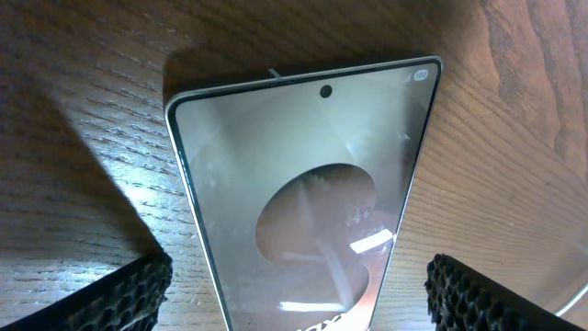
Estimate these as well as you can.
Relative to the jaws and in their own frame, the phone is 0.1 centimeters to the right, 4.1 centimeters up and 0.6 centimeters forward.
